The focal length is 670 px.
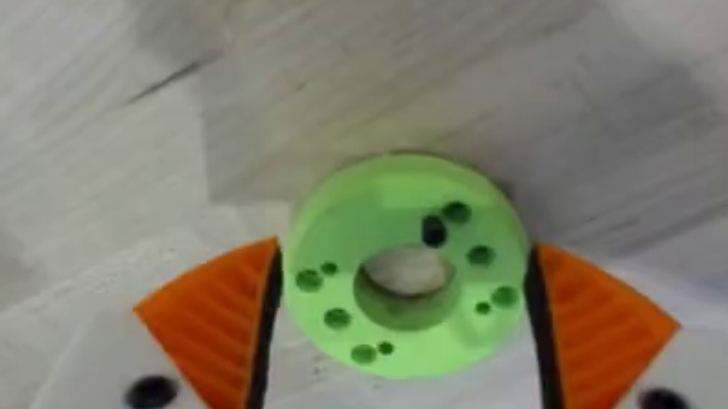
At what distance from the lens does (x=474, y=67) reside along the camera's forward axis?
21.2 centimetres

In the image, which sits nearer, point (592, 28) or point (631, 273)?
point (592, 28)

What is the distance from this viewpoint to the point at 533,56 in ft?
0.685

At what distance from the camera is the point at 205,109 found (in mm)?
224

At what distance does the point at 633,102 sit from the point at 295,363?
166 mm

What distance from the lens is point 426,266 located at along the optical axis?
0.821 ft

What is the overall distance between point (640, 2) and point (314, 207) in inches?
4.68

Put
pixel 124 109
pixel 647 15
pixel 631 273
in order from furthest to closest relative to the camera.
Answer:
pixel 631 273, pixel 124 109, pixel 647 15

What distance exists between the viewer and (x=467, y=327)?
239 millimetres

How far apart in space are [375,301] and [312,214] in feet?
0.154

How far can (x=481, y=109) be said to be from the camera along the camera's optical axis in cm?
21.9

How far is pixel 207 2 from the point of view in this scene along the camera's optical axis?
20.6cm

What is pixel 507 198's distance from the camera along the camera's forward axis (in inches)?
9.25

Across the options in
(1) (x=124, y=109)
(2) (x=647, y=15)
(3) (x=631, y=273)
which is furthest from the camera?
(3) (x=631, y=273)

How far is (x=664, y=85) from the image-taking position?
21.1 centimetres

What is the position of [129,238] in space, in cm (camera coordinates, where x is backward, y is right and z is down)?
(-25.2, -8.6, 1.3)

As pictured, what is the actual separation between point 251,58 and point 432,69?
57mm

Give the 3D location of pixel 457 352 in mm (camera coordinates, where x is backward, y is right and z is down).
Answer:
(-246, 35, 55)

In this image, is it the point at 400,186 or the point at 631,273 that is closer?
the point at 400,186

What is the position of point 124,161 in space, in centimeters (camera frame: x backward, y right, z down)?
(-23.5, -8.2, -1.5)

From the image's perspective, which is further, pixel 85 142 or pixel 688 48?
pixel 85 142
